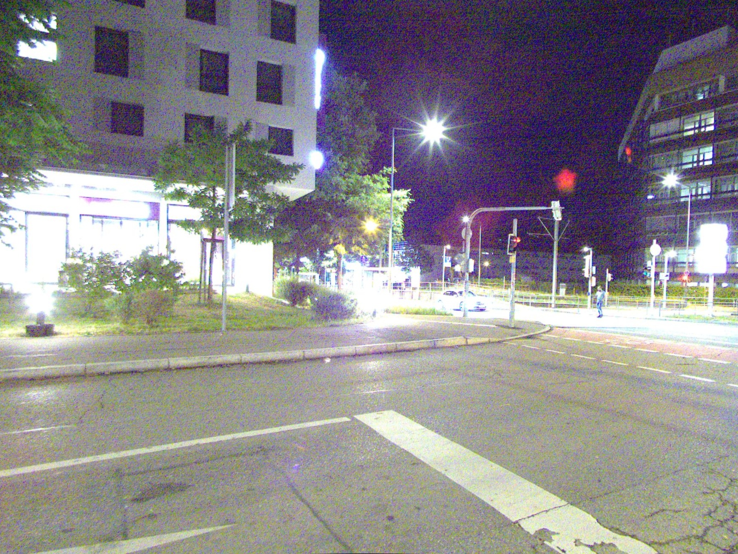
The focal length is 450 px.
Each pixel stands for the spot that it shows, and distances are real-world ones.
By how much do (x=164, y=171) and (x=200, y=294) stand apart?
3.69m

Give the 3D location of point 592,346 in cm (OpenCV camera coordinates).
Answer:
(507, 152, 1028)

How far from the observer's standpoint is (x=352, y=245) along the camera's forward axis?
102ft

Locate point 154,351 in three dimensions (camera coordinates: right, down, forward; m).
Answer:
(-3.36, 1.12, 7.07)

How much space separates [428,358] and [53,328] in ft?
22.4

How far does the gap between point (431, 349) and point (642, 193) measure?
202 feet

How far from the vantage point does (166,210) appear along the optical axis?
64.5ft

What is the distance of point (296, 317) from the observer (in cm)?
1173

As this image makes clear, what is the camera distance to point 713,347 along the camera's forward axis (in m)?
10.6

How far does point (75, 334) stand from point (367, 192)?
22.6 metres

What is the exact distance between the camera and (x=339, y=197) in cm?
3136

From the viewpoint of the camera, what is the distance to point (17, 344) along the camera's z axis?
22.5 feet

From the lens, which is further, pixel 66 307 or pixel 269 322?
pixel 66 307

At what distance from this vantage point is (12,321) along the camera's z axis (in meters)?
8.84

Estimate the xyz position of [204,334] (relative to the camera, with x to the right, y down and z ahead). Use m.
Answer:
(-3.16, 1.05, 8.68)

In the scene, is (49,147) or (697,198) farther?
(697,198)

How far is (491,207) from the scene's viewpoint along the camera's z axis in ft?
75.0

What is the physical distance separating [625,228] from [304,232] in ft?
189

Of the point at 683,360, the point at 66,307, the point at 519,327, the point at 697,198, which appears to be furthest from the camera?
the point at 697,198

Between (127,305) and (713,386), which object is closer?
(713,386)

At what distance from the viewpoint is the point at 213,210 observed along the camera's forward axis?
13.0 metres

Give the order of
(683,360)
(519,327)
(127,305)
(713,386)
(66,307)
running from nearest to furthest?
(713,386) → (683,360) → (127,305) → (66,307) → (519,327)

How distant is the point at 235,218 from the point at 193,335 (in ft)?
17.8
